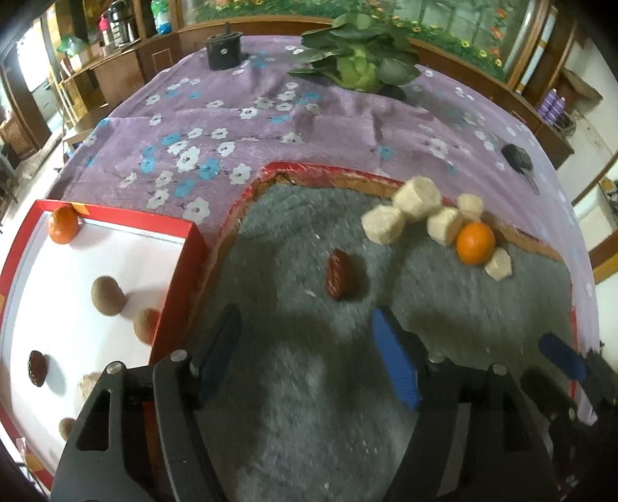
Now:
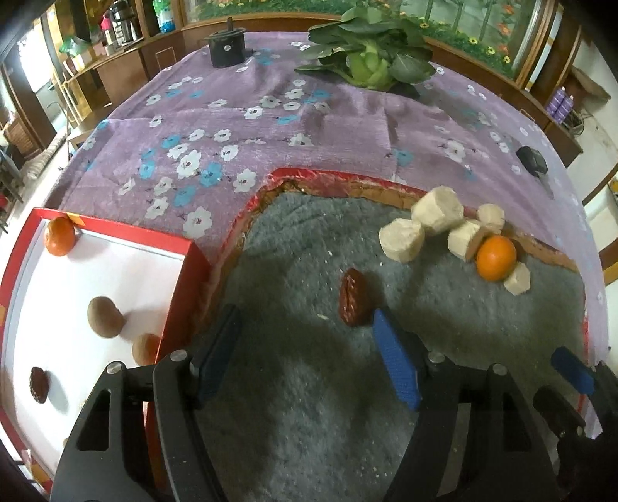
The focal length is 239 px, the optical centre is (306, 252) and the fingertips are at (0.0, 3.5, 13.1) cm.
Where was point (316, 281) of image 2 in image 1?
[305, 261]
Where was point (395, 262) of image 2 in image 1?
[378, 245]
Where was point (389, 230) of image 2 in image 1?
[371, 216]
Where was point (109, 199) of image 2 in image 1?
[111, 192]
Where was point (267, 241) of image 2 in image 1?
[260, 225]
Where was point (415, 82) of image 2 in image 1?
[401, 84]
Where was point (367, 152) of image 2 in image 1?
[353, 148]
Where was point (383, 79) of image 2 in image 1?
[371, 82]
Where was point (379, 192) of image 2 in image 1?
[363, 183]
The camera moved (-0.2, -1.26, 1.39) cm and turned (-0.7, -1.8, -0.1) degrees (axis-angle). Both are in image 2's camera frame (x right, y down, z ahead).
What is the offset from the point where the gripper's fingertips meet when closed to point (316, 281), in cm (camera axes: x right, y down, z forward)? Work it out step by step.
In image 1: (305, 261)
Lens distortion: small
With the camera's turn undone = (305, 261) rotated by (0.7, 1.8, 0.1) degrees = (312, 258)
Disparity in y = 258 − 281 = -23 px
Pixels from centre = 258 − 252 = 6 px
Depth = (focal length × move down − pixels from centre × move ahead) ÷ disparity = (239 × (-1.26) − 6 × 1.39) ÷ (-23) = (-301.14 − 8.34) ÷ (-23) = -309.48 ÷ (-23) = 13.5 cm
Right of the camera = (x − centre x) × depth ÷ focal length = (316 − 306) × 13.5 ÷ 239 = 0.6 cm
Down from the camera = (y − centre y) × depth ÷ focal length = (281 − 252) × 13.5 ÷ 239 = 1.6 cm
From the fingertips = (right, down, depth) − fingertips = (0.6, 1.6, 13.5) − (0.0, 3.5, 13.1) = (0.6, -1.9, 0.4) cm
Between the fingers? maybe
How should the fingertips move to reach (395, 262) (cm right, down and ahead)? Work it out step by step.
In image 1: (378, 245)
Lens distortion: small
With the camera's turn undone = (378, 245) rotated by (0.7, 1.8, 0.1) degrees = (386, 242)
Disparity in y = 242 − 262 = -20 px
Pixels from centre = 242 − 252 = -10 px
Depth = (focal length × move down − pixels from centre × move ahead) ÷ disparity = (239 × (-1.26) − (-10) × 1.39) ÷ (-20) = (-301.14 − (-13.9)) ÷ (-20) = -287.24 ÷ (-20) = 14.4 cm
Right of the camera ≈ 5.6 cm
Down from the camera ≈ 0.7 cm
From the fingertips = (right, down, depth) − fingertips = (5.6, 0.7, 14.4) − (0.0, 3.5, 13.1) = (5.6, -2.8, 1.3) cm
Between the fingers? no
